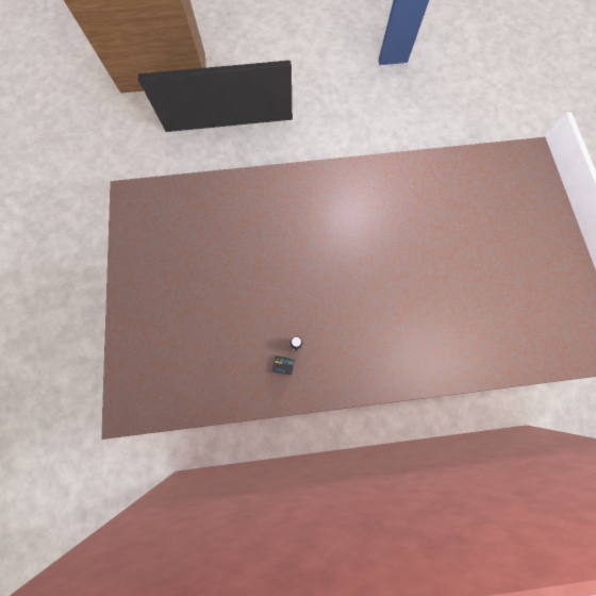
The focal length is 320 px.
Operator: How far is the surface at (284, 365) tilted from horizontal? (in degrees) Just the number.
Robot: 0
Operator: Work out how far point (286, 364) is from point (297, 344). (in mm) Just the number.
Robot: 107
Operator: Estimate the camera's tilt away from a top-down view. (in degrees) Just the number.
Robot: 15
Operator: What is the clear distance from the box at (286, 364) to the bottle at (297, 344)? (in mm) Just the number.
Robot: 30
